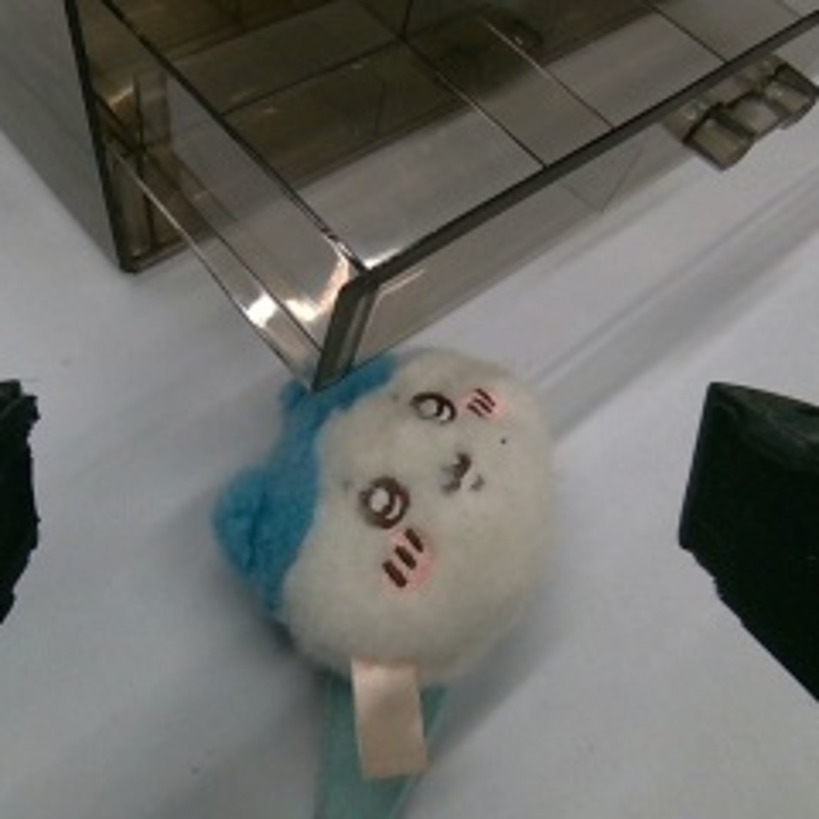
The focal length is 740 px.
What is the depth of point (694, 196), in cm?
21.3
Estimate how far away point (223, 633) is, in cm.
14.1
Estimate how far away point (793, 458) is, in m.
0.075
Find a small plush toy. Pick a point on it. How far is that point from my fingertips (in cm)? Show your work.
Where the fingertips would meet: at (376, 423), depth ≈ 11.2 cm
Small plush toy: at (383, 523), depth ≈ 12.0 cm
Forward = object depth − fingertip depth = 12.0 − 11.2 = 0.8 cm
Right of the fingertips ≈ 0.2 cm
Down from the fingertips ≈ 1.6 cm
Straight-line distance = √(forward² + right² + down²) = √(0.8² + 0.2² + 1.6²) = 1.8 cm
